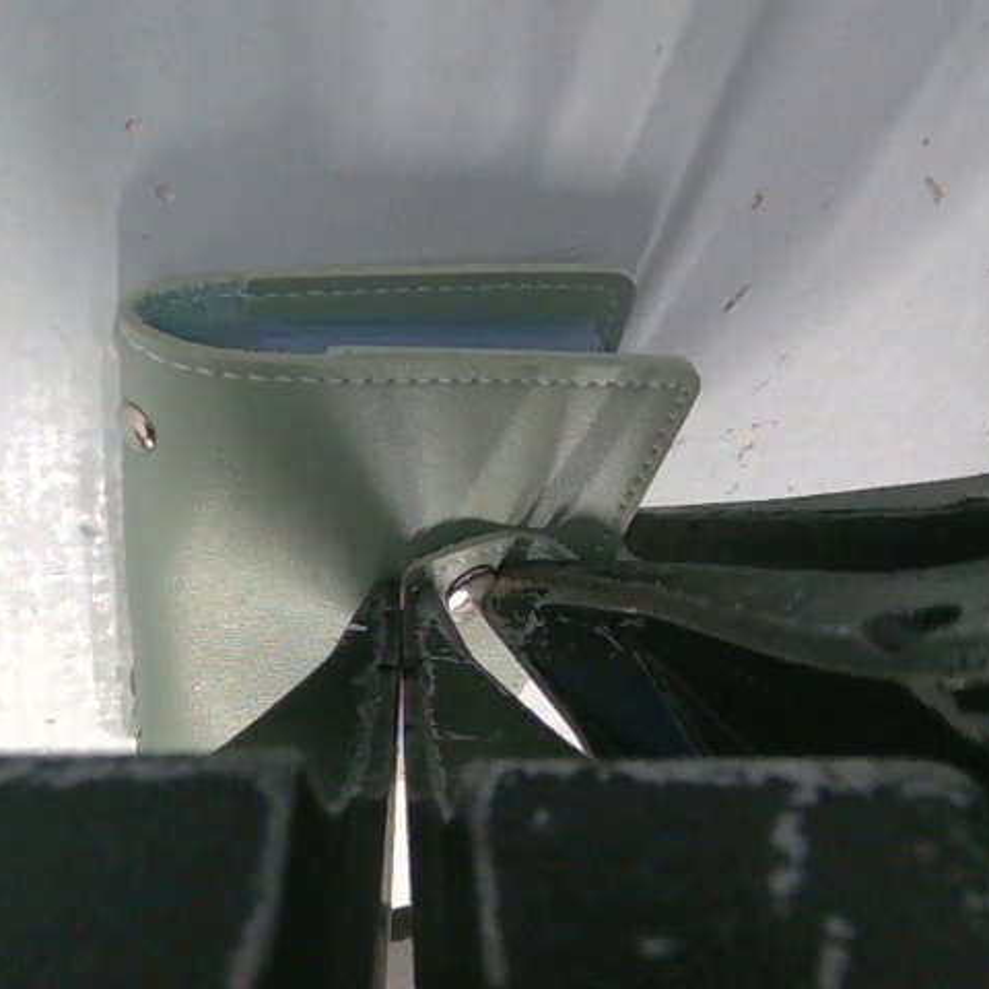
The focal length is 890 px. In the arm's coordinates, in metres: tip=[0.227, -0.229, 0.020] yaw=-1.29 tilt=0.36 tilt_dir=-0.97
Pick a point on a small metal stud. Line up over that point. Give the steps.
Small metal stud: at (134, 427)
Going straight down, the gripper lands at: (376, 550)
Gap right in the picture ≈ -0.035 m
Gap up in the picture ≈ 0.041 m
Picture right, in the arm's axes = (cos(yaw), sin(yaw)) = (cos(-1.29), sin(-1.29)) = (0.277, -0.961)
Picture up, in the arm's axes = (-sin(yaw), cos(yaw)) = (0.961, 0.277)
Move = gap right * picture right + gap up * picture up = -0.035 * (0.277, -0.961) + 0.041 * (0.961, 0.277) = (0.030, 0.045) m
Target = tip + move = (0.227, -0.229) + (0.030, 0.045) = (0.257, -0.184) m
Length of the move = sqrt(0.030^2 + 0.045^2) = 0.054 m
Lined up before moving (within 0.02 m)? 0.054 >= 0.02, so no
